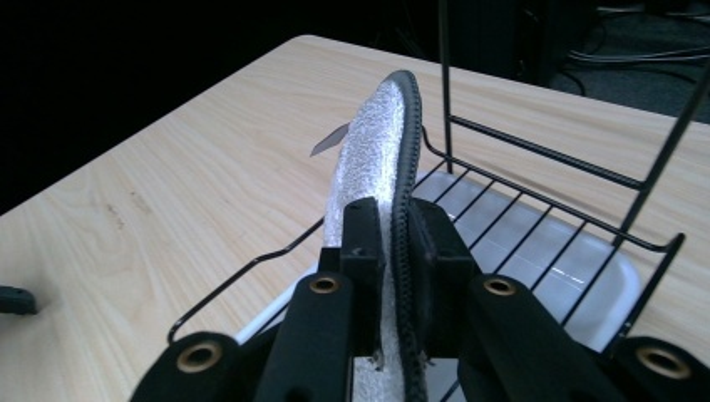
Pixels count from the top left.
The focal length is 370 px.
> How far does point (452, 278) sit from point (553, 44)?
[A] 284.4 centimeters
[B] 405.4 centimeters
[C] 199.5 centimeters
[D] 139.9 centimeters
D
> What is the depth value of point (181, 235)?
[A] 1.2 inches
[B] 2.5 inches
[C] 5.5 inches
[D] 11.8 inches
D
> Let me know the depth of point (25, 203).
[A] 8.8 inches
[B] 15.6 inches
B
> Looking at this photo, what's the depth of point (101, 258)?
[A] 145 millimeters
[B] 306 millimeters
B
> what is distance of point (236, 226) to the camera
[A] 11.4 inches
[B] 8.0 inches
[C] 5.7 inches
A
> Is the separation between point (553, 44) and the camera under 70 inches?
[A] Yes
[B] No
A
